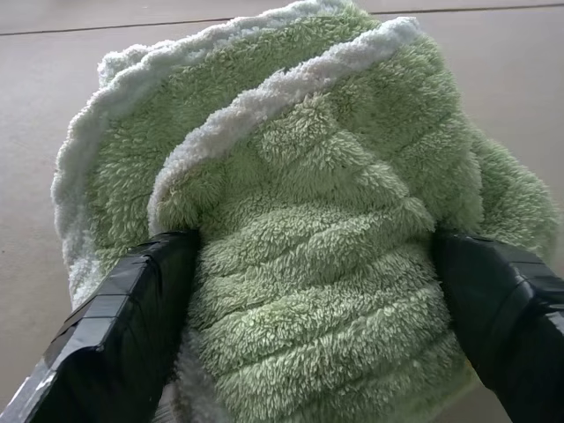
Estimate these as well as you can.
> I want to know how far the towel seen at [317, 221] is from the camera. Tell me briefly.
Around 8.4 centimetres.
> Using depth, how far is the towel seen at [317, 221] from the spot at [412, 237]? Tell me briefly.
About 2.5 centimetres.
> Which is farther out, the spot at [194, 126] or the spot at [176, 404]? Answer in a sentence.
The spot at [194, 126] is the farther one.
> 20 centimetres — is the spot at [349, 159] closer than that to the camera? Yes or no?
yes
